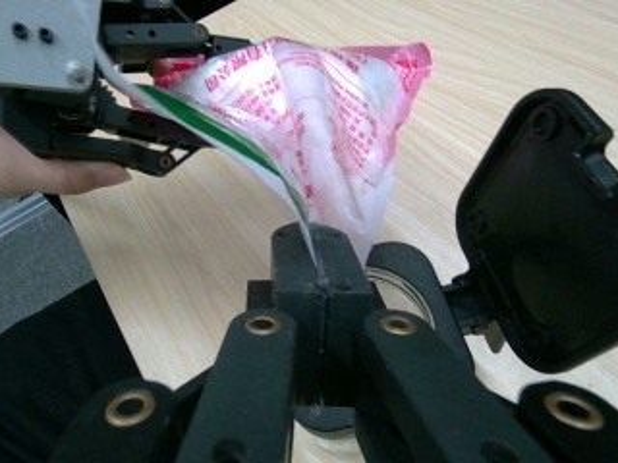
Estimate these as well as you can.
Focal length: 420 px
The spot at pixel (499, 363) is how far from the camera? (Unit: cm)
Depth: 24.2 centimetres.
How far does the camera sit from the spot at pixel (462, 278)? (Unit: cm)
Looks like 18.0 centimetres.
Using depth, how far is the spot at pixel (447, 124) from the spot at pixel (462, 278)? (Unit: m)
Straight line: 0.206 metres.
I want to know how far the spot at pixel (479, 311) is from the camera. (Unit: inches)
I'd estimate 6.8 inches.
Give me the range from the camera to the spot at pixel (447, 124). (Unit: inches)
I'd say 13.7 inches.
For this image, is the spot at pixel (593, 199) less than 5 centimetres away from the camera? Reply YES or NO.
NO
